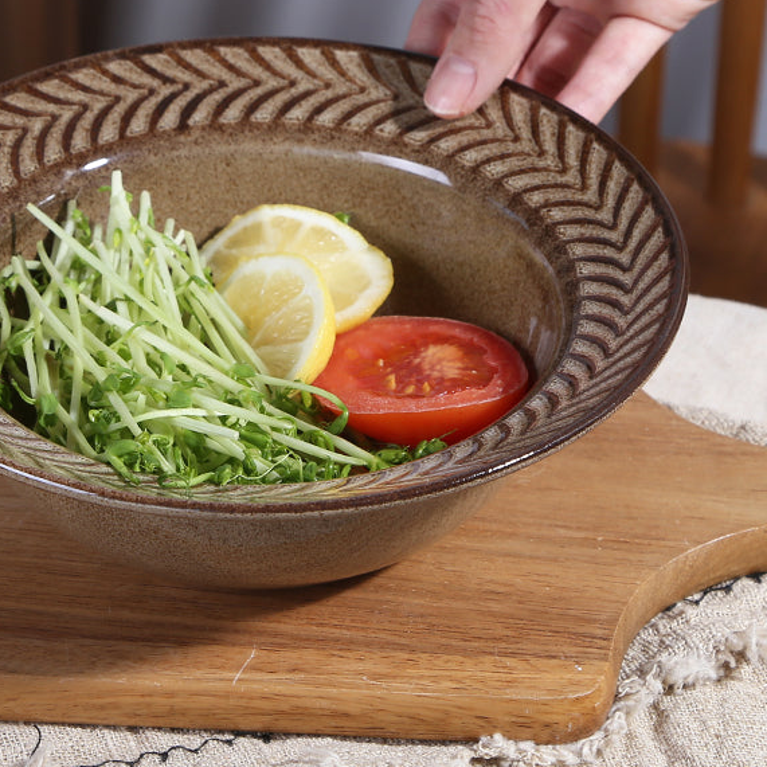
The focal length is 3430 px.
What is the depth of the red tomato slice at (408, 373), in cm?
97.9
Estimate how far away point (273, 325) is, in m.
0.993
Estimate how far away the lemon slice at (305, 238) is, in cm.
101.5
